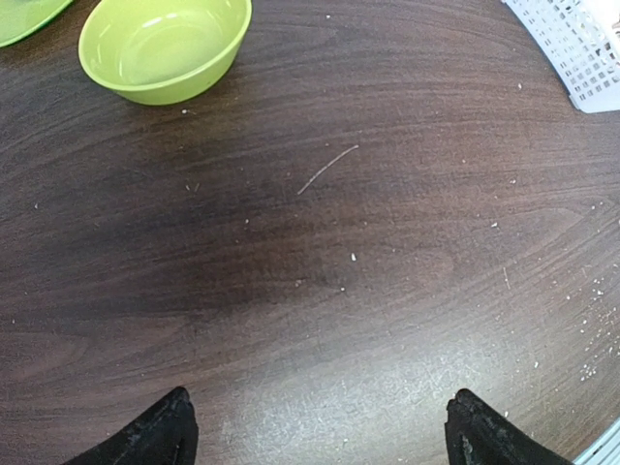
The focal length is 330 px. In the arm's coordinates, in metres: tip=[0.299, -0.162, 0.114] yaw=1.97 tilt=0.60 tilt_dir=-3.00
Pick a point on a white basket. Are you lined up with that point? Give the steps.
White basket: pixel (563, 19)
Spot straight below the gripper: (292, 352)
Error right in the image: about 0.265 m
Error up in the image: about 0.303 m
Image right, in the arm's axes = (cos(yaw), sin(yaw)) = (cos(1.97), sin(1.97)) = (-0.389, 0.921)
Image up, in the arm's axes = (-sin(yaw), cos(yaw)) = (-0.921, -0.389)
Move = error right * image right + error up * image up = 0.265 * (-0.389, 0.921) + 0.303 * (-0.921, -0.389) = (-0.382, 0.126) m
Goal = tip + move = (0.299, -0.162) + (-0.382, 0.126) = (-0.083, -0.036) m
Length of the move = sqrt((-0.382)^2 + 0.126^2) = 0.402 m
Lined up (within 0.02 m)? 0.402 >= 0.02, so no
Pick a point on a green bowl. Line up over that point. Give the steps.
Green bowl: pixel (158, 52)
Spot straight below the gripper: (292, 352)
Error right in the image: about -0.105 m
Error up in the image: about 0.204 m
Image right, in the arm's axes = (cos(yaw), sin(yaw)) = (cos(1.97), sin(1.97)) = (-0.389, 0.921)
Image up, in the arm's axes = (-sin(yaw), cos(yaw)) = (-0.921, -0.389)
Move = error right * image right + error up * image up = -0.105 * (-0.389, 0.921) + 0.204 * (-0.921, -0.389) = (-0.147, -0.176) m
Goal = tip + move = (0.299, -0.162) + (-0.147, -0.176) = (0.152, -0.338) m
Length of the move = sqrt((-0.147)^2 + (-0.176)^2) = 0.229 m
Lined up before the move (within 0.02 m)? 0.229 >= 0.02, so no
